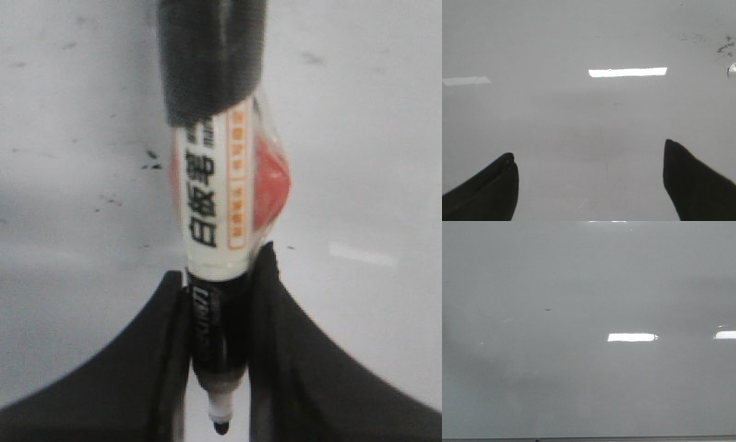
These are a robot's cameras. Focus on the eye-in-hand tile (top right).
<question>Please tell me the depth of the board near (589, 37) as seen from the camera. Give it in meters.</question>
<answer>0.332 m.</answer>
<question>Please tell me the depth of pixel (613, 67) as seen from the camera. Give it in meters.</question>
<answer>0.332 m.</answer>
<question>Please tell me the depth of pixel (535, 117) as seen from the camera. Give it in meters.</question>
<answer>0.350 m.</answer>
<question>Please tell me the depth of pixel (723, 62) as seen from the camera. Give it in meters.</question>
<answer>0.317 m.</answer>
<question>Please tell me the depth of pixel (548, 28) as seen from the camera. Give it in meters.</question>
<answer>0.338 m.</answer>
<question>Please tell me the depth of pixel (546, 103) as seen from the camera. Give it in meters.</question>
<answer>0.346 m.</answer>
